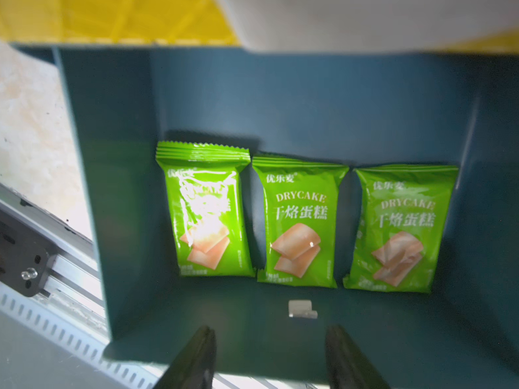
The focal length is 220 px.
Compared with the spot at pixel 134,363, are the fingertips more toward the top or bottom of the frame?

Top

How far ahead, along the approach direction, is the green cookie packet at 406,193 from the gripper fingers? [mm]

Around 97 mm

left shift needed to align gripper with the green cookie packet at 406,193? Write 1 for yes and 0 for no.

0

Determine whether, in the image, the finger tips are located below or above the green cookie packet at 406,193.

Below

